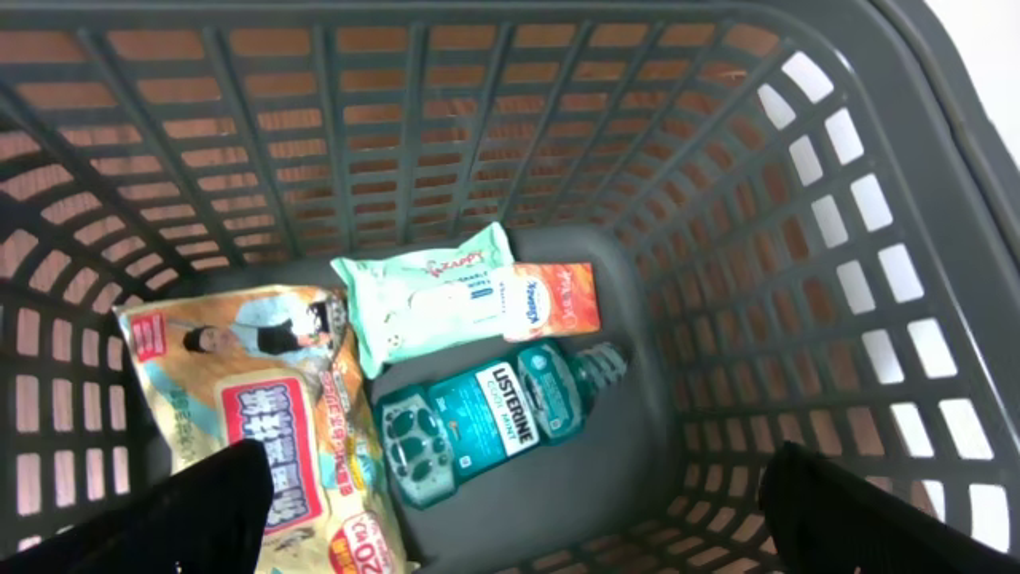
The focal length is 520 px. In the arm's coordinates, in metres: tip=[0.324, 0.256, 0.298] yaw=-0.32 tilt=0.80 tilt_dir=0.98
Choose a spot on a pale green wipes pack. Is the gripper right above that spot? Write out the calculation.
Pale green wipes pack: at (427, 295)
Where the gripper would land: (405, 457)
Gap right in the image ≈ 0.009 m
Gap up in the image ≈ 0.106 m
Image right, in the arm's axes = (cos(yaw), sin(yaw)) = (cos(-0.32), sin(-0.32)) = (0.949, -0.315)
Image up, in the arm's axes = (-sin(yaw), cos(yaw)) = (0.315, 0.949)
Move = gap right * image right + gap up * image up = 0.009 * (0.949, -0.315) + 0.106 * (0.315, 0.949) = (0.042, 0.098) m
New position = tip + move = (0.324, 0.256) + (0.042, 0.098) = (0.366, 0.354) m
Distance to move = sqrt(0.042^2 + 0.098^2) = 0.107 m
Lined up (within 0.02 m)? 0.107 >= 0.02, so no
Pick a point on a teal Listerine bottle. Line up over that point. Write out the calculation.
Teal Listerine bottle: at (478, 423)
Where the gripper would land: (405, 457)
Gap right in the image ≈ 0.046 m
Gap up in the image ≈ 0.021 m
Image right, in the arm's axes = (cos(yaw), sin(yaw)) = (cos(-0.32), sin(-0.32)) = (0.949, -0.315)
Image up, in the arm's axes = (-sin(yaw), cos(yaw)) = (0.315, 0.949)
Move = gap right * image right + gap up * image up = 0.046 * (0.949, -0.315) + 0.021 * (0.315, 0.949) = (0.050, 0.005) m
New position = tip + move = (0.324, 0.256) + (0.050, 0.005) = (0.374, 0.261) m
Distance to move = sqrt(0.050^2 + 0.005^2) = 0.050 m
Lined up already (within 0.02 m)? 0.050 >= 0.02, so no
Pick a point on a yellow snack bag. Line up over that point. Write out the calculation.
Yellow snack bag: at (255, 416)
Where the gripper would land: (405, 457)
Gap right in the image ≈ -0.086 m
Gap up in the image ≈ 0.021 m
Image right, in the arm's axes = (cos(yaw), sin(yaw)) = (cos(-0.32), sin(-0.32)) = (0.949, -0.315)
Image up, in the arm's axes = (-sin(yaw), cos(yaw)) = (0.315, 0.949)
Move = gap right * image right + gap up * image up = -0.086 * (0.949, -0.315) + 0.021 * (0.315, 0.949) = (-0.075, 0.047) m
New position = tip + move = (0.324, 0.256) + (-0.075, 0.047) = (0.249, 0.303) m
Distance to move = sqrt((-0.075)^2 + 0.047^2) = 0.089 m
Lined up already (within 0.02 m)? 0.089 >= 0.02, so no
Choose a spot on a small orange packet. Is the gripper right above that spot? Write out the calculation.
Small orange packet: at (550, 300)
Where the gripper would land: (405, 457)
Gap right in the image ≈ 0.096 m
Gap up in the image ≈ 0.109 m
Image right, in the arm's axes = (cos(yaw), sin(yaw)) = (cos(-0.32), sin(-0.32)) = (0.949, -0.315)
Image up, in the arm's axes = (-sin(yaw), cos(yaw)) = (0.315, 0.949)
Move = gap right * image right + gap up * image up = 0.096 * (0.949, -0.315) + 0.109 * (0.315, 0.949) = (0.125, 0.073) m
New position = tip + move = (0.324, 0.256) + (0.125, 0.073) = (0.449, 0.329) m
Distance to move = sqrt(0.125^2 + 0.073^2) = 0.145 m
Lined up (within 0.02 m)? 0.145 >= 0.02, so no
